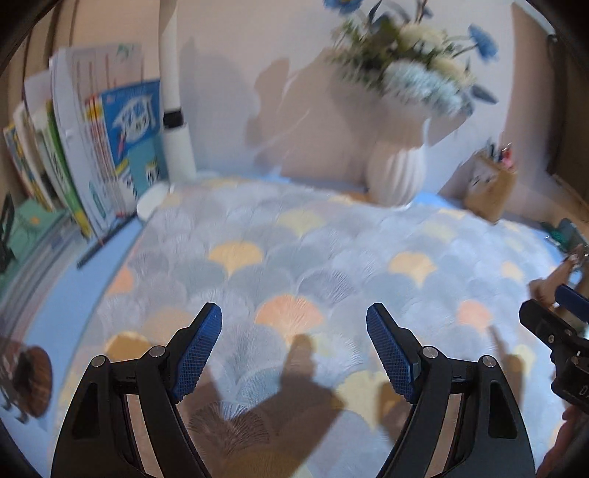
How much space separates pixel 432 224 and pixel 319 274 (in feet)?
0.626

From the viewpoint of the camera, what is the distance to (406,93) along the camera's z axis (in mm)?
191

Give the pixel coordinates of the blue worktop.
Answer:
(55,313)

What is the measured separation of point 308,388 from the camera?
13.2 cm

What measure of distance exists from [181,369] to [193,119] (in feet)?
1.292

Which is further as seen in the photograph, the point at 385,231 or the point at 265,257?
the point at 385,231

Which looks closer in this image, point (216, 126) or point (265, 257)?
point (265, 257)

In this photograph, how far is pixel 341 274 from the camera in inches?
8.32

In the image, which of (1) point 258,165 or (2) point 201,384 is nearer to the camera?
(2) point 201,384

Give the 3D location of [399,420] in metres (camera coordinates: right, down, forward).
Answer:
(0.074, 0.121, 0.108)

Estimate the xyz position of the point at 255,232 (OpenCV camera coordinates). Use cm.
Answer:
(-4.1, -1.5, 25.5)

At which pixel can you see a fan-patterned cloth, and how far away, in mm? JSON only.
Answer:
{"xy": [295, 239], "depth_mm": 248}

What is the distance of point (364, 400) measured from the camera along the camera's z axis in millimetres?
123

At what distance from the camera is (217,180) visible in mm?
328

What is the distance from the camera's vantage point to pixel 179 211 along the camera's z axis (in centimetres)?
26.0

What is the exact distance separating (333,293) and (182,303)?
0.441ft

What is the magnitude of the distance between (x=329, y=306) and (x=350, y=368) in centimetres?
5.8

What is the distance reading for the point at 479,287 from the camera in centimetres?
19.3

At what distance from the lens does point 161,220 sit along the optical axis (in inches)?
9.75
